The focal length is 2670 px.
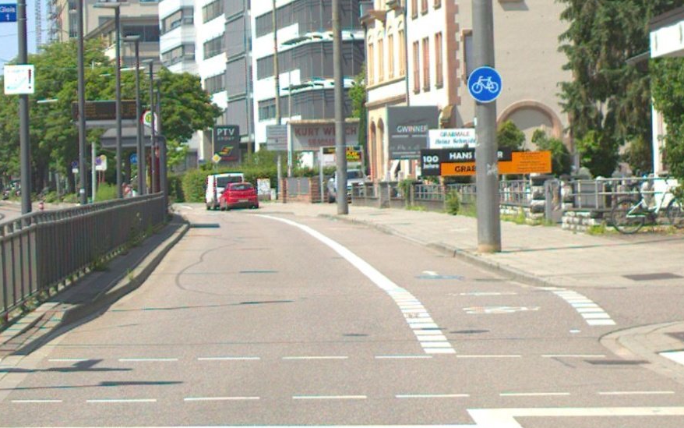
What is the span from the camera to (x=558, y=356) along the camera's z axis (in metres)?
22.4

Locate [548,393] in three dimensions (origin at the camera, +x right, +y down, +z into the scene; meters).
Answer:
(1.47, 1.26, 18.97)

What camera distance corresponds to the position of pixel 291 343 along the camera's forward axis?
23.9 meters

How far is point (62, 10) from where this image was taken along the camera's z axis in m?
28.7

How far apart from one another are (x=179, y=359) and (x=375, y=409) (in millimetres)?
4719

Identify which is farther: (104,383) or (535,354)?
(535,354)

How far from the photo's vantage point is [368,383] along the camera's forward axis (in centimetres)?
1985

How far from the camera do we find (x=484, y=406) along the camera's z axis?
17751mm

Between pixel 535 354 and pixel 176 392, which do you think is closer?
pixel 176 392

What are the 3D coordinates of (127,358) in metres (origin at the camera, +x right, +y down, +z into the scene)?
(-1.79, 1.20, 22.24)

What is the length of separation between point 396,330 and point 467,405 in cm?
760

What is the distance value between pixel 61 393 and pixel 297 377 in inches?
82.2

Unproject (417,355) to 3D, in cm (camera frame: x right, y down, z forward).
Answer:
(64, 119, 2255)

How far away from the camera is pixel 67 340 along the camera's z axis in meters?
24.4

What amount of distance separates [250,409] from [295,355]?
480 centimetres

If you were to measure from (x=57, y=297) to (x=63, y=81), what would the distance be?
2478mm

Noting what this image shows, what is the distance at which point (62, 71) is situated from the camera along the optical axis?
28.8 meters

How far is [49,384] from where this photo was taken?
771 inches

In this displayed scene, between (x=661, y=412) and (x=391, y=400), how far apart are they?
6.31 ft

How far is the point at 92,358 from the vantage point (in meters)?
22.2
